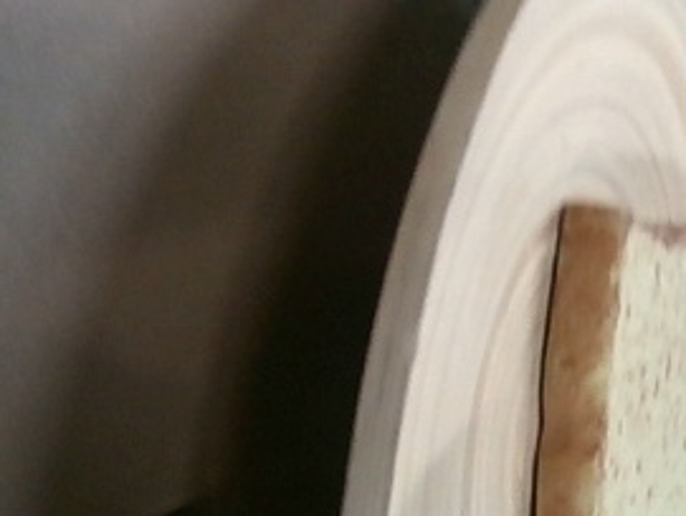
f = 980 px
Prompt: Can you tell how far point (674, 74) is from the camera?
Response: Approx. 28.9 centimetres.

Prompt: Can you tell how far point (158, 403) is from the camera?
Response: Approx. 15.5 centimetres.

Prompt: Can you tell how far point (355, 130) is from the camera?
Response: Approx. 19.4 centimetres.

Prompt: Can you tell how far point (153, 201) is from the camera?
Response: Approx. 15.1 centimetres.

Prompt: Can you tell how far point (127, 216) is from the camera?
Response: Approx. 14.8 centimetres.

